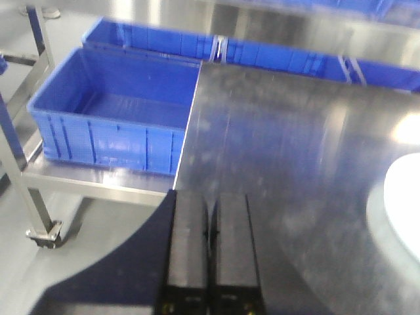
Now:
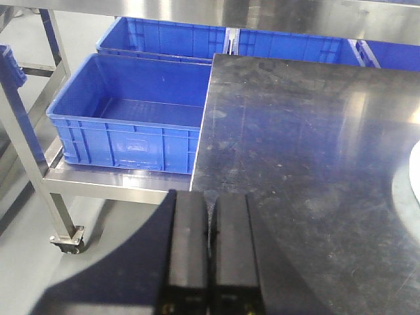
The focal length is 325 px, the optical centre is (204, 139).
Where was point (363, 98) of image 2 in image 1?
[344, 114]
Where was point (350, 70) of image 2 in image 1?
[334, 86]
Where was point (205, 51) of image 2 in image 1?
[193, 50]
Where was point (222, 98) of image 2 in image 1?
[207, 108]
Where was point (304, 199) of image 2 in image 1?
[282, 216]
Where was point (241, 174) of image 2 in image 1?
[222, 186]
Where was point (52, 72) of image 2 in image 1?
[34, 61]
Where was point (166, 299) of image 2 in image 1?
on the gripper
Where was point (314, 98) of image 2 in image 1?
[297, 112]
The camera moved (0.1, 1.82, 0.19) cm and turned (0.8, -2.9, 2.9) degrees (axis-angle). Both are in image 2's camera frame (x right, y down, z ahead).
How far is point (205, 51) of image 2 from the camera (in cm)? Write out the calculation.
Same point in image 1: (193, 50)
Lens distortion: small
With the camera's turn undone = (193, 50) rotated by (-0.8, 2.9, -2.9) degrees = (205, 55)
Parallax in y = 55 - 51 = 4 px, too small to triangulate
Depth by eye ≈ 133.6 cm
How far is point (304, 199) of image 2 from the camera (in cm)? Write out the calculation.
Same point in image 1: (282, 216)
Lens distortion: small
With the camera's turn undone = (282, 216) rotated by (-0.8, 2.9, -2.9) degrees = (304, 217)
Parallax in y = 217 - 199 = 18 px
Pixels from centre = 217 - 139 = 78 px
Depth = (focal length · move down - pixels from centre · move ahead) / parallax = (325 · 1.82 - 78 · 0.19) / 18 = (591.5 - 14.82) / 18 = 576.68 / 18 = 32.0 cm
